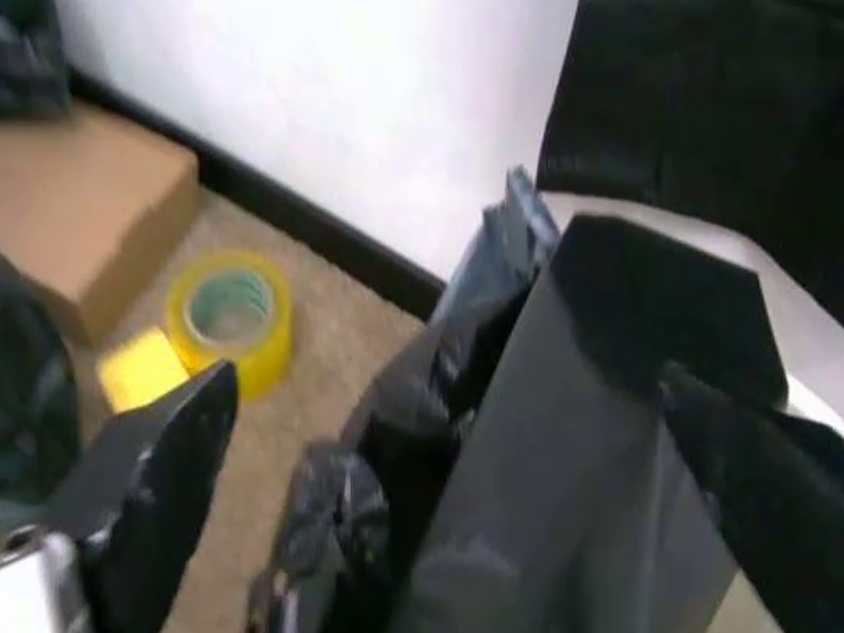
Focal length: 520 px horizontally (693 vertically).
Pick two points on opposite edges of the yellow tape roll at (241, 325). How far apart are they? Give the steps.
Real size ≈ 12.0 cm
Edge pixels: (166, 325), (291, 325)
Size in the image = 291 - 166 = 125 px
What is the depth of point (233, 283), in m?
0.550
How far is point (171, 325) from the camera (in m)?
0.504
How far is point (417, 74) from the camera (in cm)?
45.2
